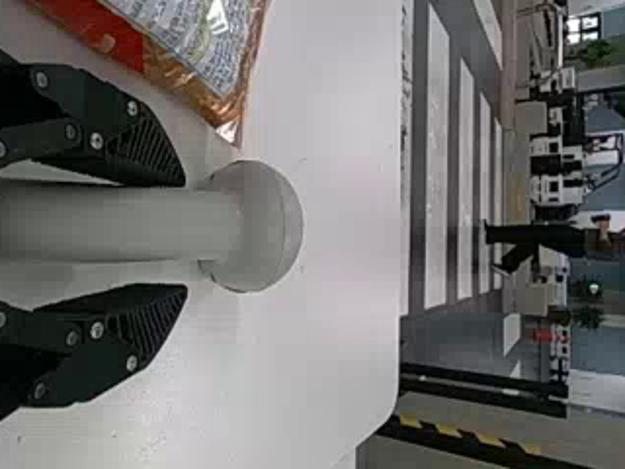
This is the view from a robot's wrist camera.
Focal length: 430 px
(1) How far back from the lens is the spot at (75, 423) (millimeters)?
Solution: It's about 191 mm away.
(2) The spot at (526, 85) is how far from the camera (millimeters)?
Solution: That's 6160 mm.
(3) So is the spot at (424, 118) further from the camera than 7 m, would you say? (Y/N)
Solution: N.
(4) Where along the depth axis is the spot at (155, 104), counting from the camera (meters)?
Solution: 0.227 m, roughly.
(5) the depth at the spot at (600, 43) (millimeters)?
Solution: 11425 mm, roughly.
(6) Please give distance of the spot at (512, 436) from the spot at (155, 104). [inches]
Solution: Just about 93.0 in.
